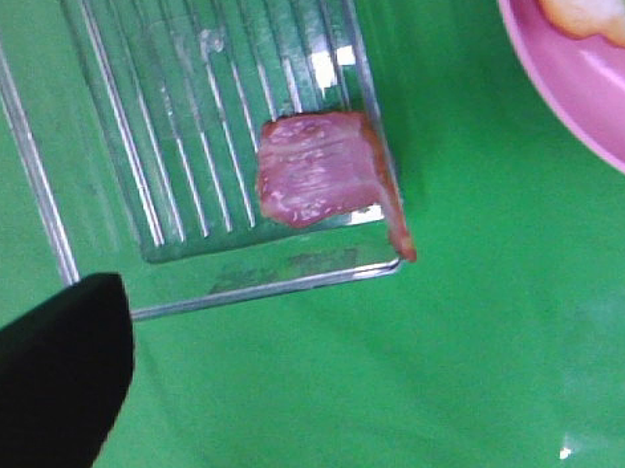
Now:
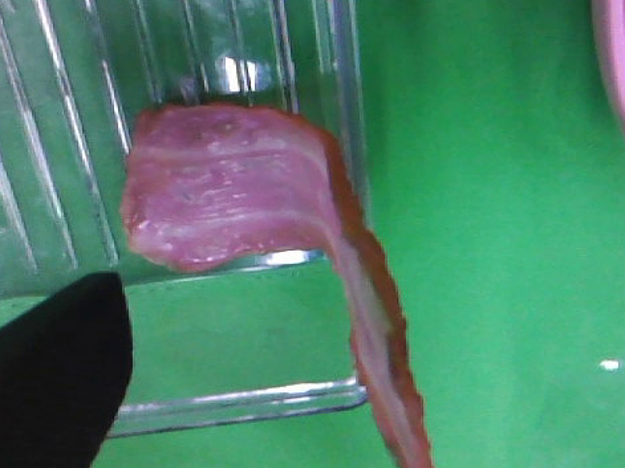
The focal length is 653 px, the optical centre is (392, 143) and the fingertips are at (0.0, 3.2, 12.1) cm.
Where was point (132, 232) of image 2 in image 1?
[263, 202]
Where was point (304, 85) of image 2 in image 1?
[354, 98]
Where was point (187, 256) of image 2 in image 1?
[297, 216]
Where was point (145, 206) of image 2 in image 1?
[269, 184]
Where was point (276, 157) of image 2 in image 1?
[342, 144]
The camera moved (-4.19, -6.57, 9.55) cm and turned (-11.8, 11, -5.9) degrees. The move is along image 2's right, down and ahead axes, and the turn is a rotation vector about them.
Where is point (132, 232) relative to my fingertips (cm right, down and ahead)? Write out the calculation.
In image 1: (263, 202)
Lens distortion: small
Corrected for the turn = (263, 202) rotated by (11.8, -11, 5.9) degrees = (126, 45)
Shift in y = 45 − 232 = -187 px
Pixels from centre = 45 − 143 = -98 px
Depth = (focal length × move down − pixels from centre × move ahead) ÷ shift = (653 × (-6.57) − (-98) × 9.55) ÷ (-187) = (-4290.21 − (-935.9)) ÷ (-187) = -3354.31 ÷ (-187) = 17.9 cm
Right of the camera = (x − centre x) × depth ÷ focal length = (132 − 392) × 17.9 ÷ 653 = -7.1 cm
Down from the camera = (y − centre y) × depth ÷ focal length = (232 − 143) × 17.9 ÷ 653 = 2.4 cm
From the fingertips = (right, down, depth) − fingertips = (-7.1, 2.4, 17.9) − (0.0, 3.2, 12.1) = (-7.1, -0.8, 5.8) cm
Between the fingers? no
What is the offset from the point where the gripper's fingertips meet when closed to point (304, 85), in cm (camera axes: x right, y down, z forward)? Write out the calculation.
In image 1: (354, 98)
Lens distortion: small
Corrected for the turn = (354, 98) rotated by (11.8, -11, 5.9) degrees = (234, -56)
Shift in y = -56 − 85 = -141 px
Pixels from centre = -56 − 143 = -199 px
Depth = (focal length × move down − pixels from centre × move ahead) ÷ shift = (653 × (-6.57) − (-199) × 9.55) ÷ (-141) = (-4290.21 − (-1900.45)) ÷ (-141) = -2389.76 ÷ (-141) = 16.9 cm
Right of the camera = (x − centre x) × depth ÷ focal length = (304 − 392) × 16.9 ÷ 653 = -2.3 cm
Down from the camera = (y − centre y) × depth ÷ focal length = (85 − 143) × 16.9 ÷ 653 = -1.5 cm
From the fingertips = (right, down, depth) − fingertips = (-2.3, -1.5, 16.9) − (0.0, 3.2, 12.1) = (-2.3, -4.7, 4.8) cm
Between the fingers? no
